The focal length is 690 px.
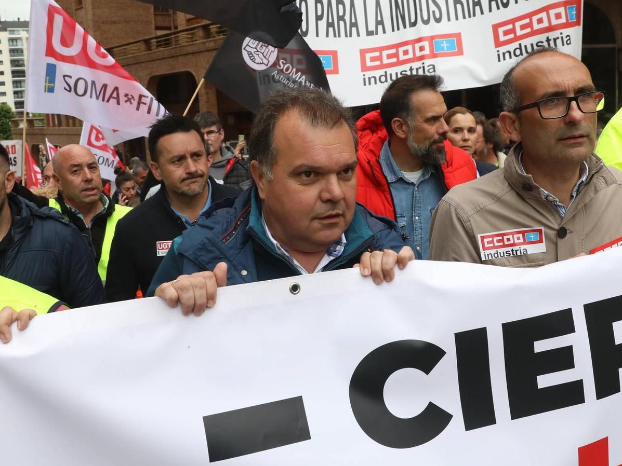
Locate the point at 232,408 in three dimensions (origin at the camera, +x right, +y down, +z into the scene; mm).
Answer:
(-182, 406, 1615)

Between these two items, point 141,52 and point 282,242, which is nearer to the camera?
point 282,242

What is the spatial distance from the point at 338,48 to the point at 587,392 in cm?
430

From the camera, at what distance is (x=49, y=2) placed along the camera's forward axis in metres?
5.53

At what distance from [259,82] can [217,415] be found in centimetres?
399

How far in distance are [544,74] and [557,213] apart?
0.44 m

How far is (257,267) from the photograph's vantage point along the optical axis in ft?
6.81

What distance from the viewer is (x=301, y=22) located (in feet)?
14.5

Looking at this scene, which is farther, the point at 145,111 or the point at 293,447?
the point at 145,111

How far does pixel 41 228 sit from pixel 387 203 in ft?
5.99

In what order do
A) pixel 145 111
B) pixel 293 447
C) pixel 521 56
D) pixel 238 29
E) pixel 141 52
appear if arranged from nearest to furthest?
pixel 293 447, pixel 238 29, pixel 521 56, pixel 145 111, pixel 141 52

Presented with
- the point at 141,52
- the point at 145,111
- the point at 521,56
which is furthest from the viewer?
the point at 141,52

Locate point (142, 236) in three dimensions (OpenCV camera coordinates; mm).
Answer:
(-875, 16, 3575)

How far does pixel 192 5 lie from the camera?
144 inches

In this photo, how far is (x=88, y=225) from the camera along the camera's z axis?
4.72 metres

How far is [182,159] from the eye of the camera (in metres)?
3.78

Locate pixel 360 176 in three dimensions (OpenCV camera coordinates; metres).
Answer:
(0.29, -0.33, 3.96)

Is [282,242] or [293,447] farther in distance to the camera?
[282,242]

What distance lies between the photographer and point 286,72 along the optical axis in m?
5.23

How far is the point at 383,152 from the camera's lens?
4.00 metres

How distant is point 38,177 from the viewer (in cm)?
1039

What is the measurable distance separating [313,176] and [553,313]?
29.5 inches

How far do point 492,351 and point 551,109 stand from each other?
32.5 inches
